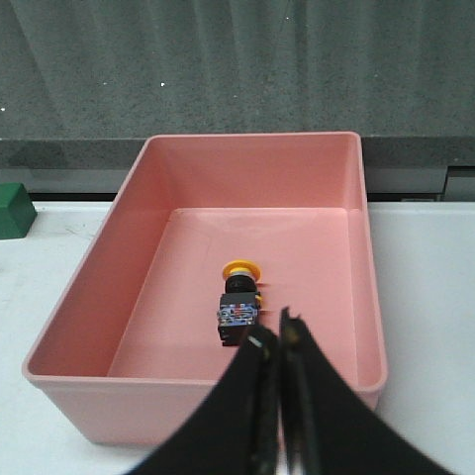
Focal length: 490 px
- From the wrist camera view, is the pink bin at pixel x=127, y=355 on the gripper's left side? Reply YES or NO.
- YES.
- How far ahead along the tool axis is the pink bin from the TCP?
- 27.6 cm.
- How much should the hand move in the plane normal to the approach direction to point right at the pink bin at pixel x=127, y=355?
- Left 13.3 cm, down 19.5 cm.
